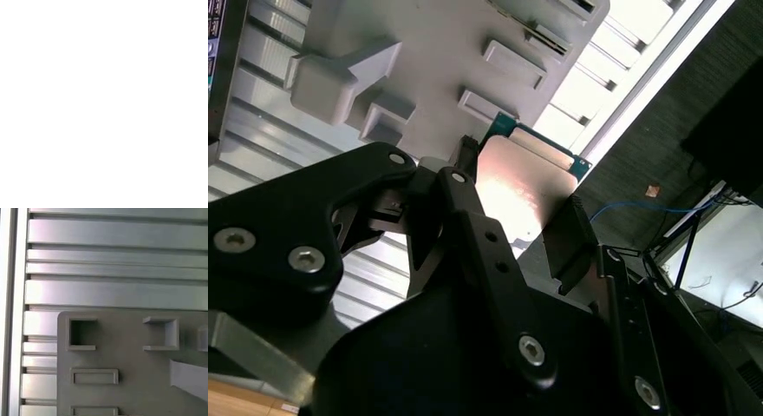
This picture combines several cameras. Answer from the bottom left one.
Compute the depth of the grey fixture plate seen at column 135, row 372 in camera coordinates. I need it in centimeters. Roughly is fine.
Around 34 centimeters

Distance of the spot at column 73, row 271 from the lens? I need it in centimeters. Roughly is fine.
Around 36 centimeters

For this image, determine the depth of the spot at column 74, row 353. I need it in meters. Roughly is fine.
Around 0.34 meters

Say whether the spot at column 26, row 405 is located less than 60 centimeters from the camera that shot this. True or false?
True

